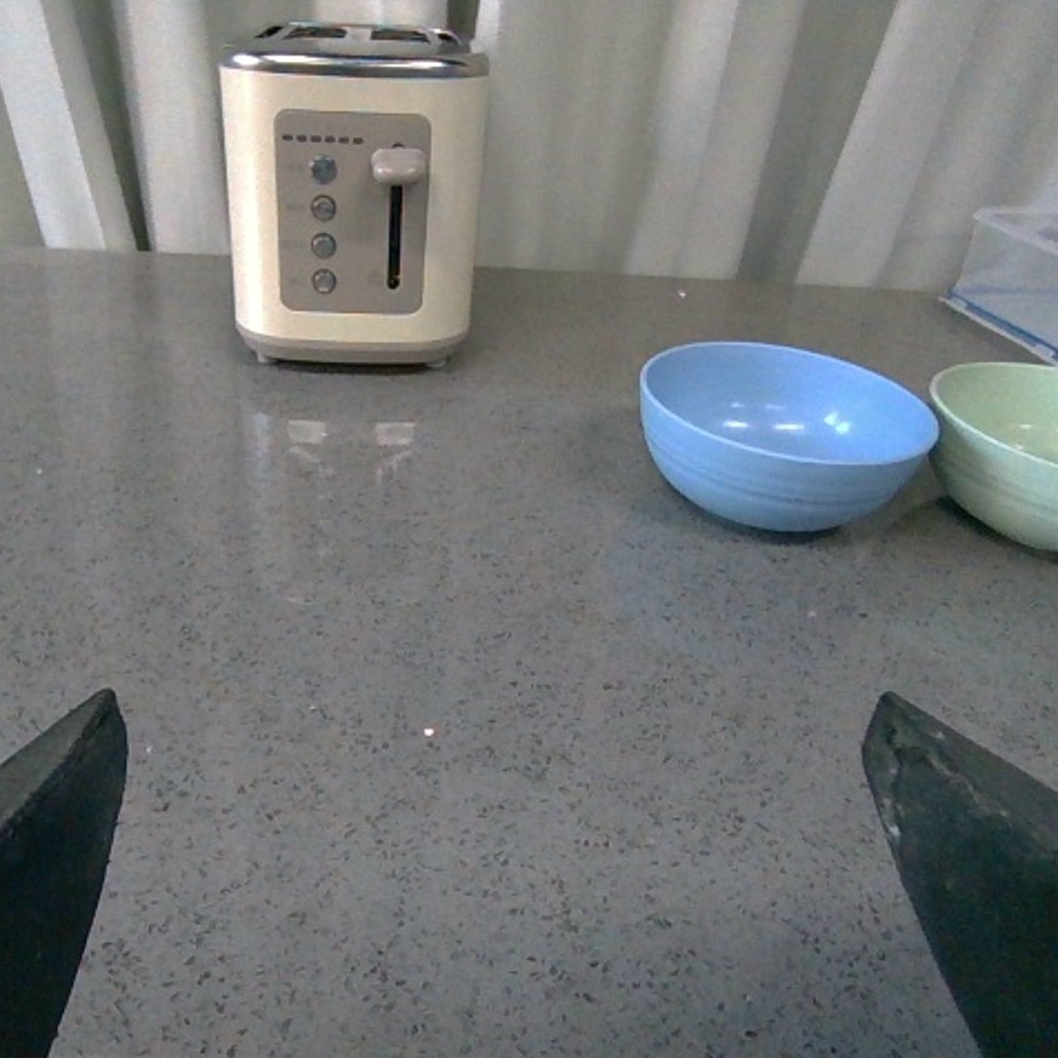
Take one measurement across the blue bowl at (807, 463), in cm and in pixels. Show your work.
Physical size ≈ 12.7 cm
Edges: (645, 436), (936, 436)
Size in pixels = 936 - 645 = 291 px
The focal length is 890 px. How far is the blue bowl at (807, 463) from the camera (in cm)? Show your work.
Depth = focal length · physical size / size in pixels = 890 · 12.7 / 291 = 38.8 cm
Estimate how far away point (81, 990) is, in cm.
22.1
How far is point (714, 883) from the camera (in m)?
0.255
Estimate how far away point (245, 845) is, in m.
0.259
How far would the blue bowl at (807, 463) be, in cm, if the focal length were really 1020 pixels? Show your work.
Depth = focal length · physical size / size in pixels = 1020 · 12.7 / 291 = 44.5 cm
